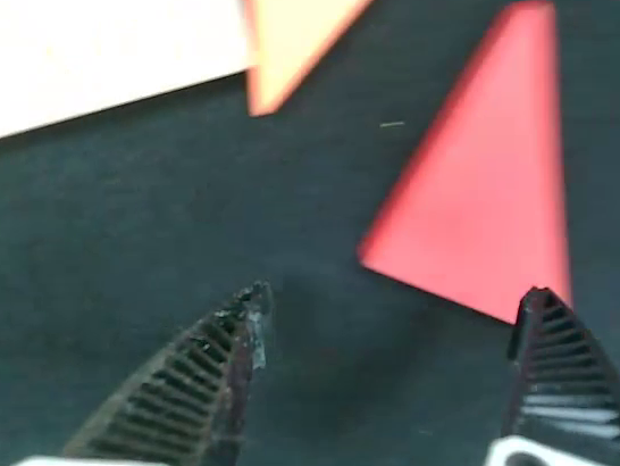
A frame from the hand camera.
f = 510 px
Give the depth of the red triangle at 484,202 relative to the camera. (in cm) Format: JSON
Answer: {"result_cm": 13.9}
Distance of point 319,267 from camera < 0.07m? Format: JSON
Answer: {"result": false}
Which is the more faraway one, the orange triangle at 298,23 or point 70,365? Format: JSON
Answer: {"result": "point 70,365"}
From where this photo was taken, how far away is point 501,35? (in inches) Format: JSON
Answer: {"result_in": 4.7}
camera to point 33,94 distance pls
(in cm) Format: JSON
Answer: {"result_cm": 10.8}
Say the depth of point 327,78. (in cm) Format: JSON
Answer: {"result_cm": 11.9}
